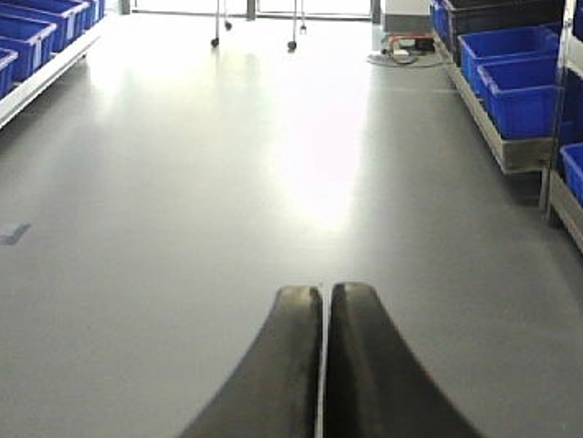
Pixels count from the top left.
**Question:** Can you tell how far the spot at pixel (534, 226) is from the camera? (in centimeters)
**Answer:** Around 239.4 centimeters.

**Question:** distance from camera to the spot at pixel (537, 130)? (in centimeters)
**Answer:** Around 245.1 centimeters.

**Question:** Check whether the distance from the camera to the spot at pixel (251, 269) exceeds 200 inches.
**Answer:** No.

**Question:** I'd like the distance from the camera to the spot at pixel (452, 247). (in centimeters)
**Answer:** Around 230.8 centimeters.

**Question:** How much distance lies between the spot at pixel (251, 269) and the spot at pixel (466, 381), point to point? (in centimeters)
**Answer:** Around 67.5 centimeters.

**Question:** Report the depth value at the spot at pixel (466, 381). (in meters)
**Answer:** Around 1.757 meters.

